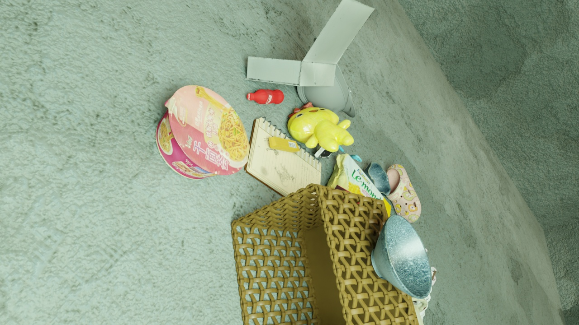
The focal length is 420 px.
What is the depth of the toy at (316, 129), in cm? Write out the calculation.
Edge pixels: (287, 125), (353, 137)
Real span ≈ 16.6 cm
Span in pixels = sqrt((353 - 287)^2 + (137 - 125)^2) = 67 px
Depth = focal length * real span / span in pixels = 420 * 16.6 / 67 = 104.1 cm
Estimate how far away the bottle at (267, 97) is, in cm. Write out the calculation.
Edge pixels: (246, 96), (284, 96)
Real span ≈ 9.3 cm
Span in pixels = 284 - 246 = 38 px
Depth = focal length * real span / span in pixels = 420 * 9.3 / 38 = 102.8 cm
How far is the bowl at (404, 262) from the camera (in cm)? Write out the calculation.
Edge pixels: (401, 216), (401, 291)
Real span ≈ 12.3 cm
Span in pixels = 291 - 216 = 75 px
Depth = focal length * real span / span in pixels = 420 * 12.3 / 75 = 68.9 cm
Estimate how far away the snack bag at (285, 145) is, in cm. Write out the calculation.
Edge pixels: (268, 141), (299, 147)
Real span ≈ 7.2 cm
Span in pixels = sqrt((299 - 268)^2 + (147 - 141)^2) = 32 px
Depth = focal length * real span / span in pixels = 420 * 7.2 / 32 = 94.5 cm
